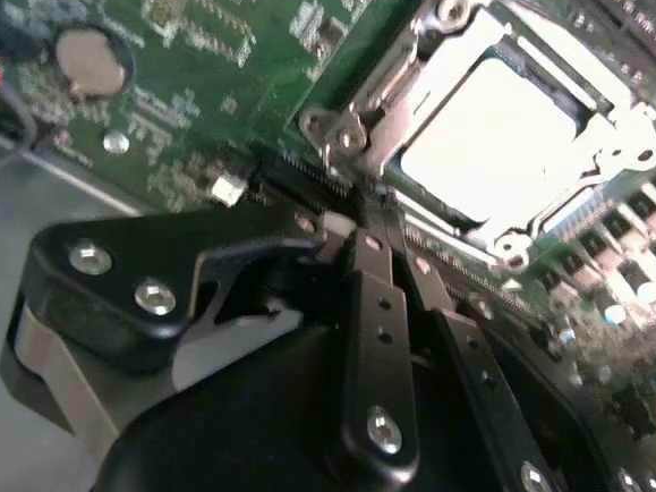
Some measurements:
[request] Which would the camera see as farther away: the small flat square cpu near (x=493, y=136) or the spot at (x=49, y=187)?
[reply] The spot at (x=49, y=187) is the farther one.
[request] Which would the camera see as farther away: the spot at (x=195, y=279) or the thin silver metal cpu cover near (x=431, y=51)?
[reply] The thin silver metal cpu cover near (x=431, y=51) is the farther one.
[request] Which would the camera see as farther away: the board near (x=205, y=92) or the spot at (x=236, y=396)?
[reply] The board near (x=205, y=92) is the farther one.
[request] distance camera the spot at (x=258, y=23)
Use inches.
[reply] Depth: 5.1 inches.
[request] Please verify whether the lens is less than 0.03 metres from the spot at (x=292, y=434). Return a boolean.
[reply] false
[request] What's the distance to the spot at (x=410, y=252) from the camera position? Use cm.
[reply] Close to 12.9 centimetres.
